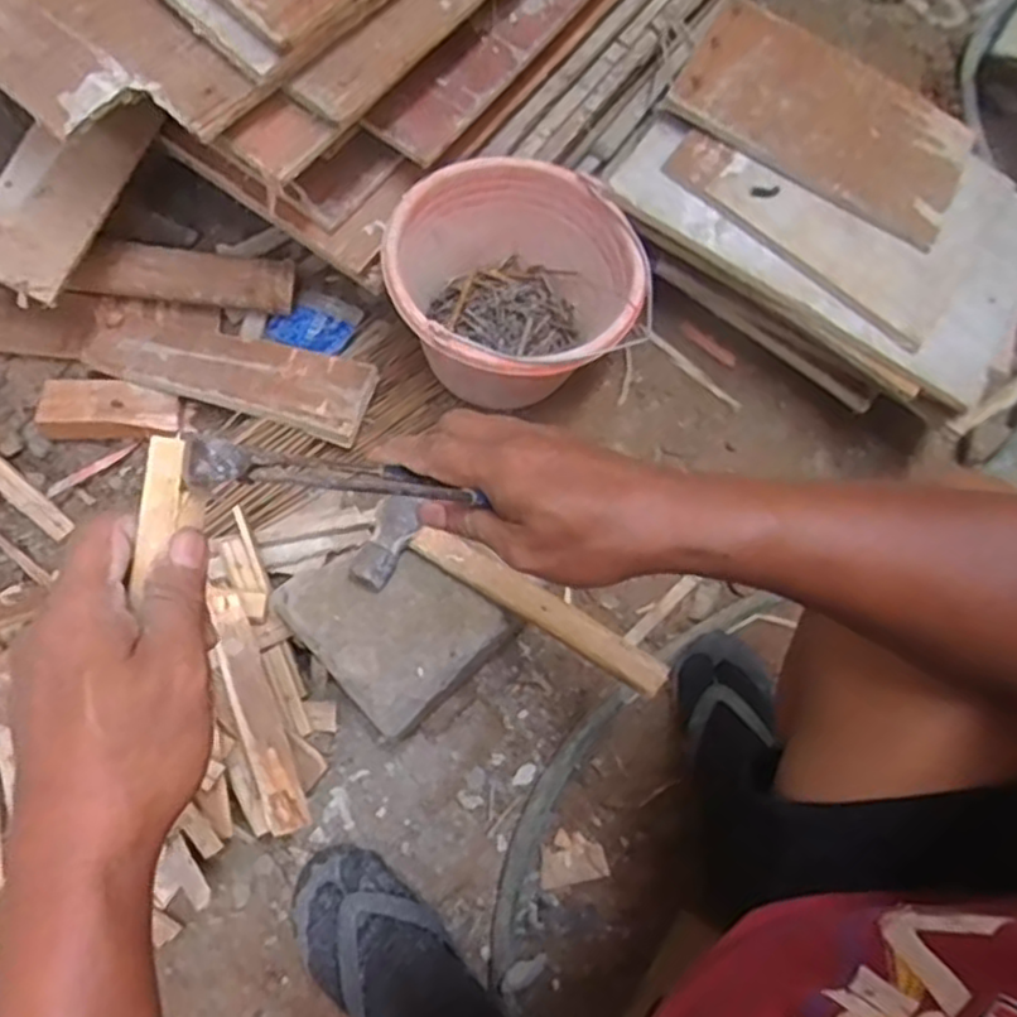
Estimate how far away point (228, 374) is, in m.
0.904
